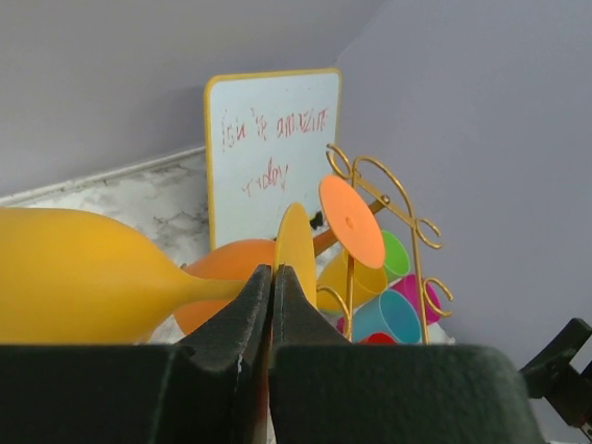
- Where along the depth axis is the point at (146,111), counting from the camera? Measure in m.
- 0.550 meters.
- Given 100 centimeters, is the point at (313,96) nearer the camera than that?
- Yes.
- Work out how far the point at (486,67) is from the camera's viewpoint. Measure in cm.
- 75.9 centimeters.
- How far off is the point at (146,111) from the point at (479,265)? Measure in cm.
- 73.1 centimeters.
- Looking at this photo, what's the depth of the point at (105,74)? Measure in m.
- 0.434 meters.
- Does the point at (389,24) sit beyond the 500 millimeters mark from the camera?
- Yes.
